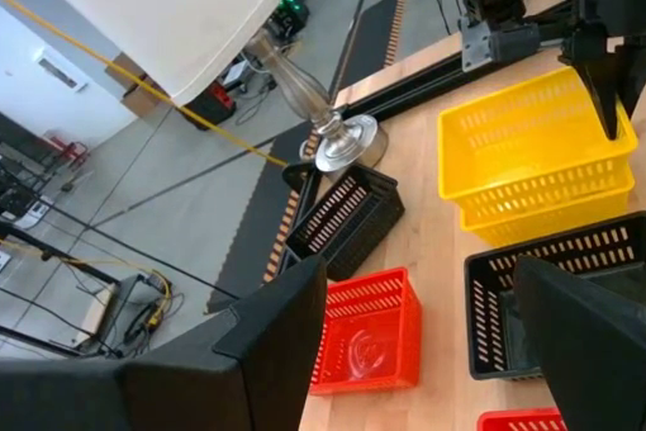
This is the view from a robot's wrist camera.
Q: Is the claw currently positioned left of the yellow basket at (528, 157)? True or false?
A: True
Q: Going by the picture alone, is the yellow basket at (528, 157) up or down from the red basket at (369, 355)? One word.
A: Up
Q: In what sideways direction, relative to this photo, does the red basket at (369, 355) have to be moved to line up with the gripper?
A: Right
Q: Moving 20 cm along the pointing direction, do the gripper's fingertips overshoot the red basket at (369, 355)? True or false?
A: False
